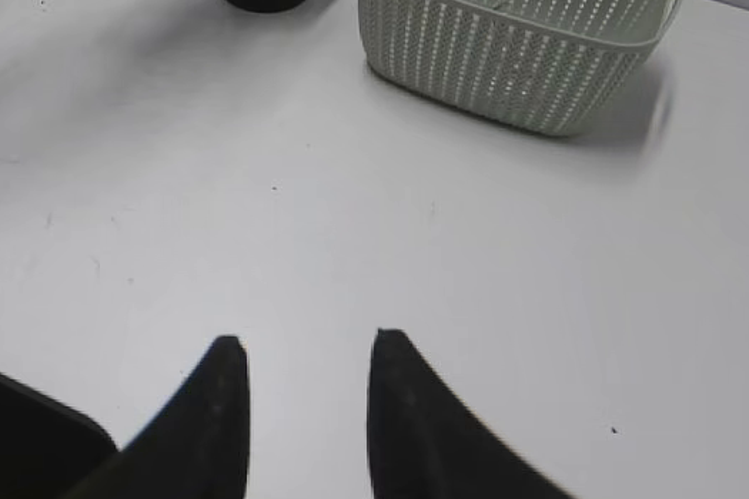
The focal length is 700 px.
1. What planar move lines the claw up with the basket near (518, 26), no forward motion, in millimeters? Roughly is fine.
Right: 129 mm / up: 18 mm
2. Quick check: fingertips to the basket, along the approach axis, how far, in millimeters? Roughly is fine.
Approximately 333 mm
